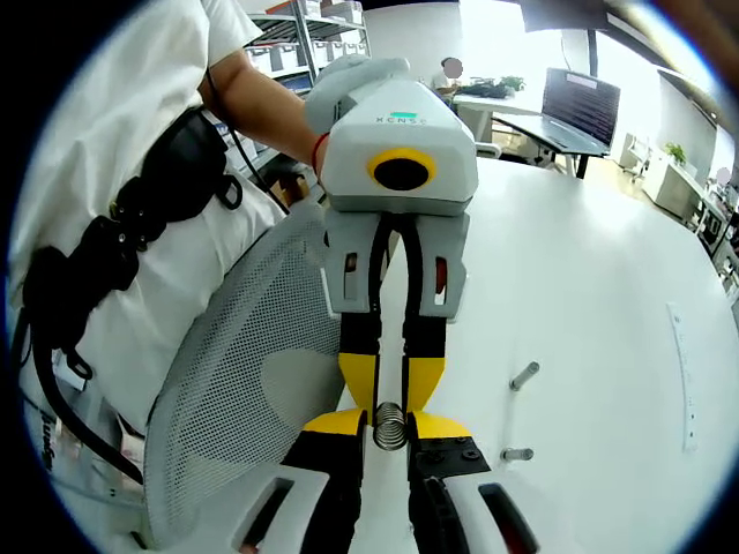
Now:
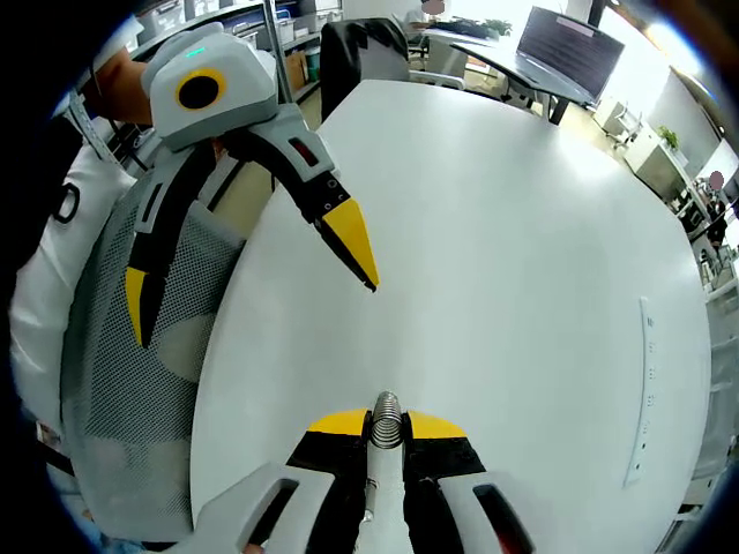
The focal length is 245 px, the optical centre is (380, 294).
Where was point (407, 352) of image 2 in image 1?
[514, 349]
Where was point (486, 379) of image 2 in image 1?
[565, 363]
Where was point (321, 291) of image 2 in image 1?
hidden
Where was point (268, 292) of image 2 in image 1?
hidden
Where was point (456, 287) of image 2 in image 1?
[536, 306]
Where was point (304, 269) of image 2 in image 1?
hidden
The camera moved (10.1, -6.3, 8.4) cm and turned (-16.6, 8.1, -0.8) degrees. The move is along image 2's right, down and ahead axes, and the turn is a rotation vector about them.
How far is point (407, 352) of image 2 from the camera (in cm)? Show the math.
Match in image 1: (514, 349)
Lens distortion: too large to triangulate
Depth ~ 20.8 cm
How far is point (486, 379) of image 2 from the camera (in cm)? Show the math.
Match in image 1: (565, 363)
Lens distortion: too large to triangulate
Depth ~ 19.8 cm
